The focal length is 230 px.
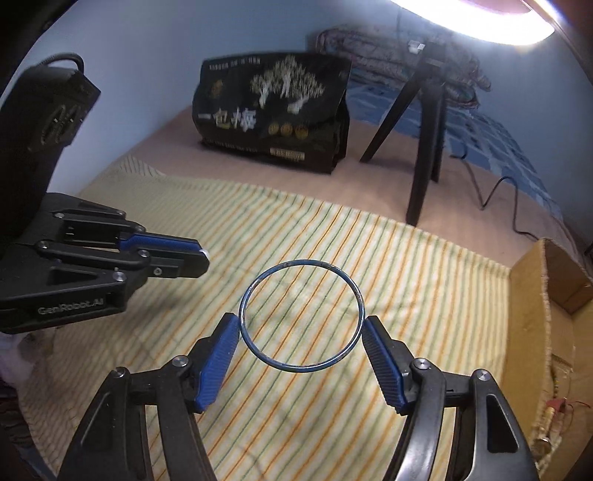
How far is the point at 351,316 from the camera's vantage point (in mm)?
160

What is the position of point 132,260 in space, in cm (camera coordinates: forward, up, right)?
(9.4, -0.2, -8.4)

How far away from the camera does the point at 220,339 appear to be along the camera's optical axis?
91 mm

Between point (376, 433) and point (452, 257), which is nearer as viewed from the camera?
point (376, 433)

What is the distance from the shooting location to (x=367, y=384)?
0.425 ft

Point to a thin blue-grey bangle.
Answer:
[301, 276]

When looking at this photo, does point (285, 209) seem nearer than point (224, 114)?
Yes

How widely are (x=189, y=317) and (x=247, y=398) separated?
0.077m

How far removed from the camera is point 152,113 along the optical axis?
378 mm

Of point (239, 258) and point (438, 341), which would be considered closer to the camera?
point (438, 341)

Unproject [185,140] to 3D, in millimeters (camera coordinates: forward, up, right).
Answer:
(347, 217, -210)

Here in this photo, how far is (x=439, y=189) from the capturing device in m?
0.260

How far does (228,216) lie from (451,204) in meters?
0.273

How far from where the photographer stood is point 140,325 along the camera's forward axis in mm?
153

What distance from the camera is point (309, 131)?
0.758 feet

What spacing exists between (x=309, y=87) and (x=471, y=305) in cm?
28.1

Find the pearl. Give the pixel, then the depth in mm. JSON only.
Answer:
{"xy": [205, 252], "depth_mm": 145}

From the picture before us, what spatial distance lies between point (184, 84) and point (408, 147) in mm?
546

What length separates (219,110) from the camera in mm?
261
